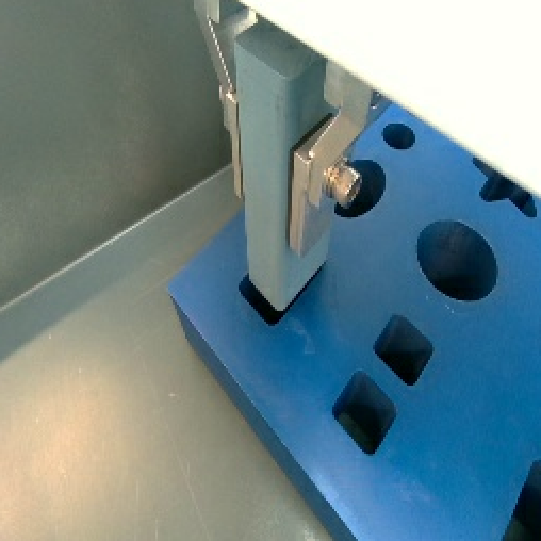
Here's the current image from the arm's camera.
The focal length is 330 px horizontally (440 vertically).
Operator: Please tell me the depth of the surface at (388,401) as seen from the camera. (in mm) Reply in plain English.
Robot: In camera coordinates, the surface at (388,401) has a depth of 156 millimeters.
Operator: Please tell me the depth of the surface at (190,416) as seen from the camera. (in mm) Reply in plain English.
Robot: In camera coordinates, the surface at (190,416) has a depth of 203 millimeters.
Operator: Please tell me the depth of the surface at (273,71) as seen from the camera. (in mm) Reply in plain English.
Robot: In camera coordinates, the surface at (273,71) has a depth of 101 millimeters.
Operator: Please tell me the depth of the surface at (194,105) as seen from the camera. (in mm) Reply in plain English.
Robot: In camera coordinates, the surface at (194,105) has a depth of 264 millimeters.
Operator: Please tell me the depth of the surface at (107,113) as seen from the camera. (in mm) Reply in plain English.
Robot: In camera coordinates, the surface at (107,113) has a depth of 233 millimeters.
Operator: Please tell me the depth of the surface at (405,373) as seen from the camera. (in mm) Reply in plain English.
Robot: In camera coordinates, the surface at (405,373) has a depth of 192 millimeters.
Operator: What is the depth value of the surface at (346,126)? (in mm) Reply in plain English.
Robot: The estimated depth of the surface at (346,126) from the camera is 106 millimeters.
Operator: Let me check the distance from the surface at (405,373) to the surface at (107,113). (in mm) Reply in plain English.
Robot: The estimated distance from the surface at (107,113) to the surface at (405,373) is 236 millimeters.
